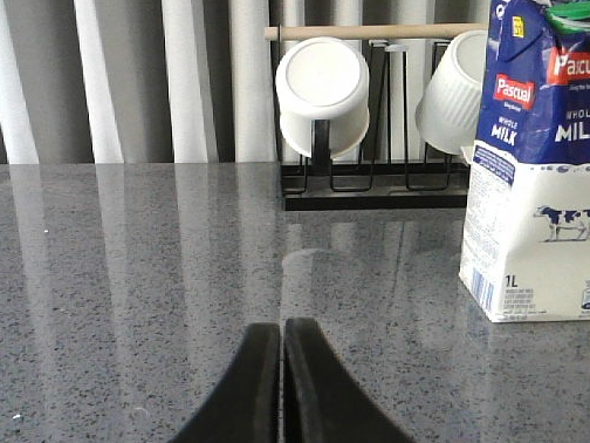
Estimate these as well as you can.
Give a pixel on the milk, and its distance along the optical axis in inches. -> (549,159), 13 in
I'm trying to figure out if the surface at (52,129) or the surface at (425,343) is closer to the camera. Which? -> surface at (425,343)
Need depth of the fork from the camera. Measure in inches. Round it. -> not visible
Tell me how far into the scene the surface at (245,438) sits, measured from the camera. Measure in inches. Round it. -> 3
